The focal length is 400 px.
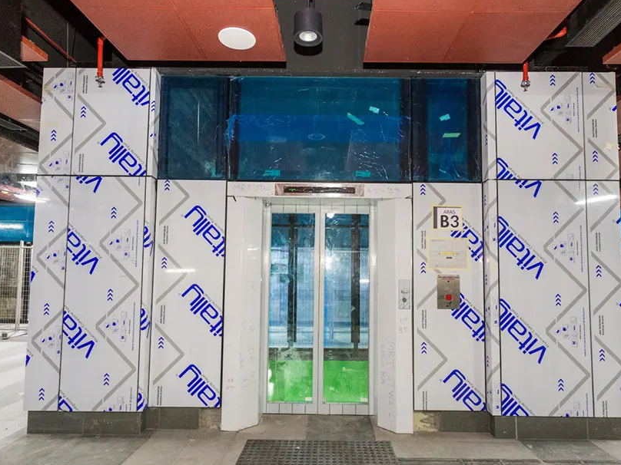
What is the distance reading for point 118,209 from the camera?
4.25 m

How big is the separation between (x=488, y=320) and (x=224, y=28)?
3.81 meters

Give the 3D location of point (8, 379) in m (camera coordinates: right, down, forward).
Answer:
(-4.62, 2.27, 6.30)

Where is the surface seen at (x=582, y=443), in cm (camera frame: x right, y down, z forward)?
(265, 206, 372)

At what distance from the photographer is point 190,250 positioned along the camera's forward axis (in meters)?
4.33

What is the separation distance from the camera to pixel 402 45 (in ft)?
12.7

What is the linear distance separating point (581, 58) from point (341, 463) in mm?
4698

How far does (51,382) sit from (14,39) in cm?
321

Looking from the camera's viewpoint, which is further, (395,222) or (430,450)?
(395,222)

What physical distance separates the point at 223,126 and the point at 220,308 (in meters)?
1.98

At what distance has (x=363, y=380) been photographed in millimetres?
4615

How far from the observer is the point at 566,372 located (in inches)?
153

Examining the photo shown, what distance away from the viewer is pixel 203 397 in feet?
13.6

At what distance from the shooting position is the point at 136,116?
436cm

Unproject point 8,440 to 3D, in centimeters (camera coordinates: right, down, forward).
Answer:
(-288, 200, 390)

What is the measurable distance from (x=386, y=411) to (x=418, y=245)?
177 cm

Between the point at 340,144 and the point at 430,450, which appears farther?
the point at 340,144

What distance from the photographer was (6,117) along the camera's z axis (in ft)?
19.5

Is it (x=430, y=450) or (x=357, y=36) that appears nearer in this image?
(x=430, y=450)

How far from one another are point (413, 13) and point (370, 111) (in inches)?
46.8

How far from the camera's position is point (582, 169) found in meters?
4.08
